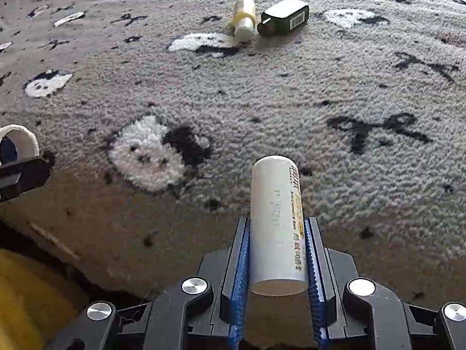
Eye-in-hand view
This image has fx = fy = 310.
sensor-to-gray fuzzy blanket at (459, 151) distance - 225 mm
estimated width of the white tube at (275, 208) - 18 mm
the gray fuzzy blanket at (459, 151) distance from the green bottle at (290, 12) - 269 mm
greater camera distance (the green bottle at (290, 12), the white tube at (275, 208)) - The green bottle
